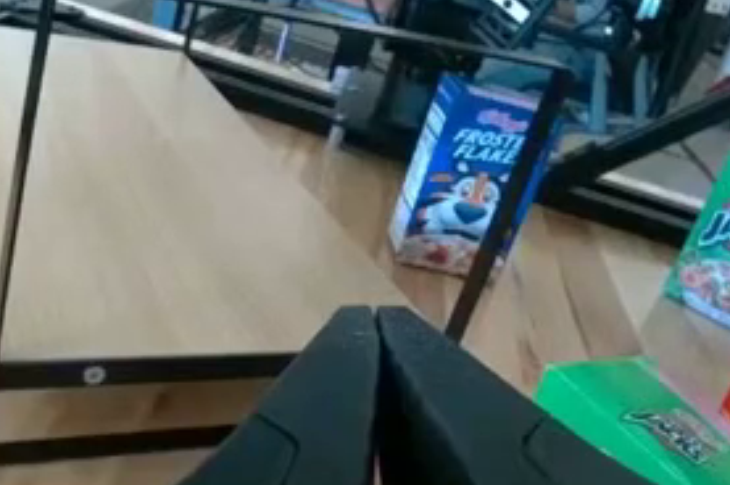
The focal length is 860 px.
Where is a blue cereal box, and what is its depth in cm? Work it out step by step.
Location: (478, 117)
Endpoints: (426, 265), (489, 91)
Size in pixels = sqrt((489 - 426)^2 + (265 - 91)^2) = 185 px
True size: about 12.2 cm
Distance = focal length * true size / size in pixels = 860 * 12.2 / 185 = 56.7 cm
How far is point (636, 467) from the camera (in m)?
0.213
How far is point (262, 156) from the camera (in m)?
0.544
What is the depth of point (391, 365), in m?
0.089
